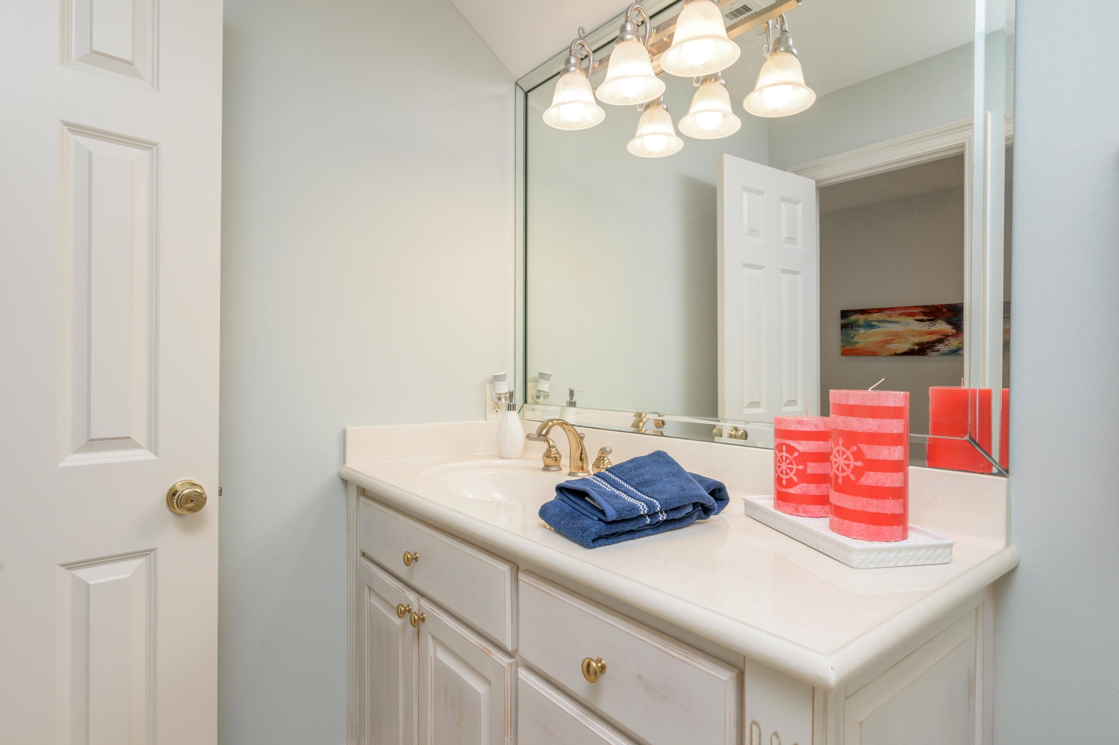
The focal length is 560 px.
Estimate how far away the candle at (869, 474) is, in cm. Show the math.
Endpoints: (869, 390), (868, 540)
Actual size ~ 22.0 cm
Apparent size = sqrt((869 - 868)**2 + (540 - 390)**2) = 150 px
Distance from the camera = focal length * actual size / apparent size = 560 * 22.0 / 150 = 82.1 cm
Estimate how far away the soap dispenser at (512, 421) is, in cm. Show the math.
Endpoints: (511, 390), (511, 458)
Actual size ~ 20.1 cm
Apparent size = 458 - 390 = 68 px
Distance from the camera = focal length * actual size / apparent size = 560 * 20.1 / 68 = 165.5 cm
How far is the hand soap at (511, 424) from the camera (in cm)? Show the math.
Endpoints: (511, 390), (510, 458)
Actual size ~ 19.9 cm
Apparent size = sqrt((511 - 510)**2 + (458 - 390)**2) = 68 px
Distance from the camera = focal length * actual size / apparent size = 560 * 19.9 / 68 = 163.9 cm
